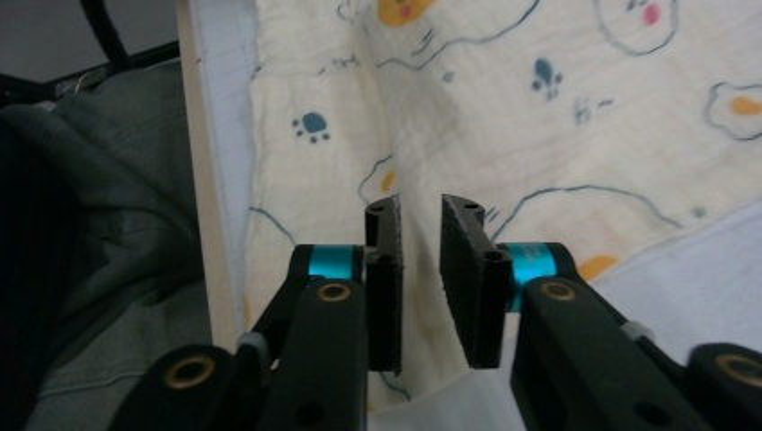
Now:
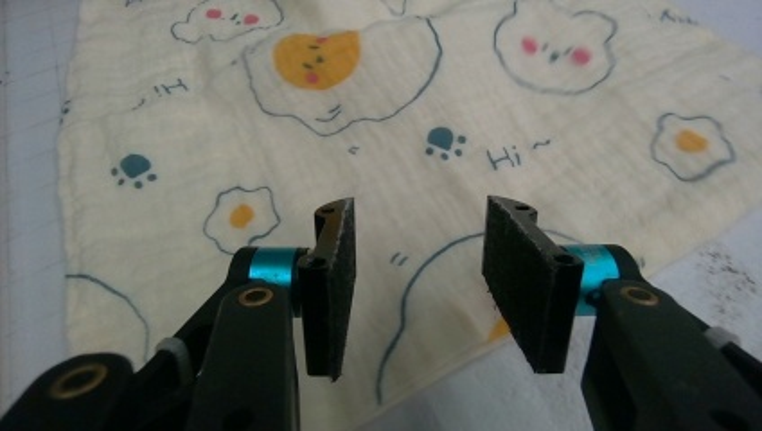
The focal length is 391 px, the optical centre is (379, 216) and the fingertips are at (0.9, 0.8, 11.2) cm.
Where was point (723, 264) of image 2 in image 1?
out of view
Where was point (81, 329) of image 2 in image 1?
[254, 253]
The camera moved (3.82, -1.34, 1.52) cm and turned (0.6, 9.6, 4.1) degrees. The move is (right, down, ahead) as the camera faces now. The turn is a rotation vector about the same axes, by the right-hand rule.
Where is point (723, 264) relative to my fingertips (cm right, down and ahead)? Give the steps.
In image 1: out of view, so can't triangulate
Estimated depth ≈ 12.9 cm
Right of the camera ≈ 11.5 cm
Down from the camera ≈ 1.6 cm
Offset = (right, down, depth) − fingertips = (11.5, 1.6, 12.9) − (0.9, 0.8, 11.2) = (10.6, 0.8, 1.7) cm
Between the fingers? no
